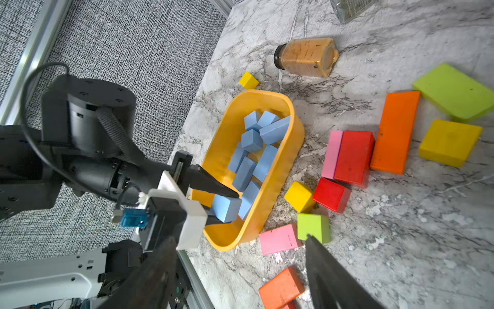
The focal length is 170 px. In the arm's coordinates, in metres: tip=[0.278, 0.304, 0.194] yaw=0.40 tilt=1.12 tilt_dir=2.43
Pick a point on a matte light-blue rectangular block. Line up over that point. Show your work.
Matte light-blue rectangular block: at (263, 166)
Spot straight below the gripper: (341, 248)
Gap right in the image ≈ -0.094 m
Gap up in the image ≈ 0.118 m
Image right, in the arm's axes = (cos(yaw), sin(yaw)) = (cos(0.40), sin(0.40)) = (0.921, 0.389)
Image up, in the arm's axes = (-sin(yaw), cos(yaw)) = (-0.389, 0.921)
Move = gap right × image right + gap up × image up = -0.094 × (0.921, 0.389) + 0.118 × (-0.389, 0.921) = (-0.132, 0.072) m
Goal = tip + move = (0.278, 0.304) + (-0.132, 0.072) = (0.146, 0.376) m
Distance to move = √((-0.132)² + 0.072²) = 0.150 m
Lined up to begin with (within 0.02 m)? 0.150 ≥ 0.02, so no
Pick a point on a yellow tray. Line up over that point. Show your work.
Yellow tray: at (225, 236)
Spot straight below the gripper: (341, 248)
Gap right in the image ≈ -0.169 m
Gap up in the image ≈ 0.014 m
Image right, in the arm's axes = (cos(yaw), sin(yaw)) = (cos(0.40), sin(0.40)) = (0.921, 0.389)
Image up, in the arm's axes = (-sin(yaw), cos(yaw)) = (-0.389, 0.921)
Move = gap right × image right + gap up × image up = -0.169 × (0.921, 0.389) + 0.014 × (-0.389, 0.921) = (-0.161, -0.053) m
Goal = tip + move = (0.278, 0.304) + (-0.161, -0.053) = (0.117, 0.251) m
Distance to move = √((-0.161)² + (-0.053)²) = 0.169 m
Lined up to begin with (within 0.02 m)? 0.169 ≥ 0.02, so no
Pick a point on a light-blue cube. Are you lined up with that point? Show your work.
Light-blue cube: at (253, 144)
Spot straight below the gripper: (341, 248)
Gap right in the image ≈ -0.106 m
Gap up in the image ≈ 0.160 m
Image right, in the arm's axes = (cos(yaw), sin(yaw)) = (cos(0.40), sin(0.40)) = (0.921, 0.389)
Image up, in the arm's axes = (-sin(yaw), cos(yaw)) = (-0.389, 0.921)
Move = gap right × image right + gap up × image up = -0.106 × (0.921, 0.389) + 0.160 × (-0.389, 0.921) = (-0.160, 0.106) m
Goal = tip + move = (0.278, 0.304) + (-0.160, 0.106) = (0.118, 0.410) m
Distance to move = √((-0.160)² + 0.106²) = 0.192 m
Lined up (within 0.02 m)? 0.192 ≥ 0.02, so no
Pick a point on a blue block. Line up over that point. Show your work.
Blue block: at (273, 132)
Spot straight below the gripper: (341, 248)
Gap right in the image ≈ -0.056 m
Gap up in the image ≈ 0.160 m
Image right, in the arm's axes = (cos(yaw), sin(yaw)) = (cos(0.40), sin(0.40)) = (0.921, 0.389)
Image up, in the arm's axes = (-sin(yaw), cos(yaw)) = (-0.389, 0.921)
Move = gap right × image right + gap up × image up = -0.056 × (0.921, 0.389) + 0.160 × (-0.389, 0.921) = (-0.114, 0.126) m
Goal = tip + move = (0.278, 0.304) + (-0.114, 0.126) = (0.164, 0.430) m
Distance to move = √((-0.114)² + 0.126²) = 0.170 m
Lined up to begin with (within 0.02 m)? 0.170 ≥ 0.02, so no
